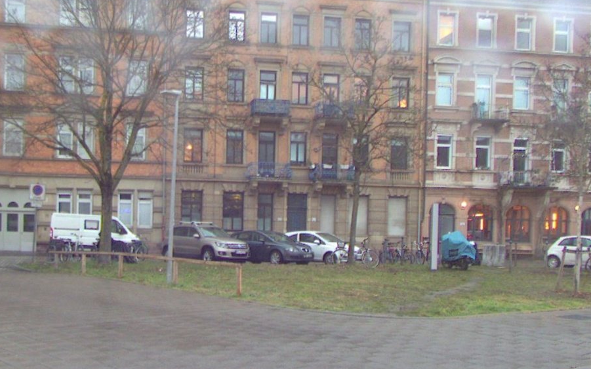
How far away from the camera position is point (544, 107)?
45070 mm

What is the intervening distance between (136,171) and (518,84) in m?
24.4

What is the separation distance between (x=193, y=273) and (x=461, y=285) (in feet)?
24.9

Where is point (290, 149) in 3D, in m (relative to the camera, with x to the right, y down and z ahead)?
(-0.41, -1.96, 39.84)

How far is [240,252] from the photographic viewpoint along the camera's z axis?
24799mm

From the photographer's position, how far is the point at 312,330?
954cm

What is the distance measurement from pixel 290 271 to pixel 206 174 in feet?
58.0

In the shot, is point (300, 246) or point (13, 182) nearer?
point (300, 246)

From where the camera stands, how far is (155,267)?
70.1 ft

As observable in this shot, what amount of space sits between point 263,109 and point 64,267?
1988cm

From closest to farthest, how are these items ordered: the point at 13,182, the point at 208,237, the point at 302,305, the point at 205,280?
the point at 302,305 < the point at 205,280 < the point at 208,237 < the point at 13,182

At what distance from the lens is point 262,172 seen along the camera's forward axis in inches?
1548

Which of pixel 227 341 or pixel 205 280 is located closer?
pixel 227 341

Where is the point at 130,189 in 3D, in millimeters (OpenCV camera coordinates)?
(-9508, 239, 36955)

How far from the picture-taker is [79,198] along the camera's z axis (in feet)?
118

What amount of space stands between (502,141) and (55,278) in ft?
112

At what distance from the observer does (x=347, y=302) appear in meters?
13.4

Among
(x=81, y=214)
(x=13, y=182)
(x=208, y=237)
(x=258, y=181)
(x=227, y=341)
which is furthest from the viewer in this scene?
(x=258, y=181)

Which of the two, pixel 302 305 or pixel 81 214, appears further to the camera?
pixel 81 214

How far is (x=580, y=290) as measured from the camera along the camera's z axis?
17.8 meters

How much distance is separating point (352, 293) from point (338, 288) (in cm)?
125

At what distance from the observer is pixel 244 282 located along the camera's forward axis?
1686 centimetres

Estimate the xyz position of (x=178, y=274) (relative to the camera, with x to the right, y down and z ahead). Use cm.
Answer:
(-340, 254, 1868)
